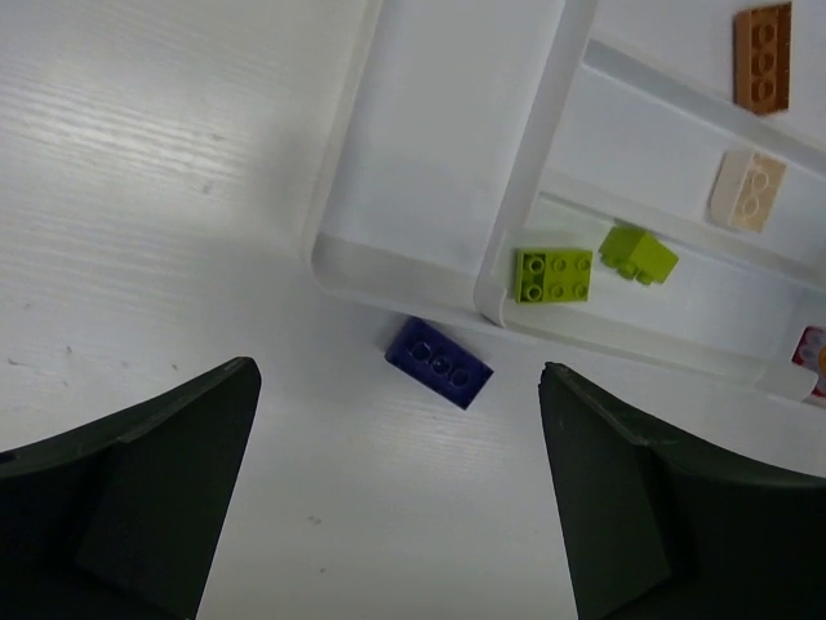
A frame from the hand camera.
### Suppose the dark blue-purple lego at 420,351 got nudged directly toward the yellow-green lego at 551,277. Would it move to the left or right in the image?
right

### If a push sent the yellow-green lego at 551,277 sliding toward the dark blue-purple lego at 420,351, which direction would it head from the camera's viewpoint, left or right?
left

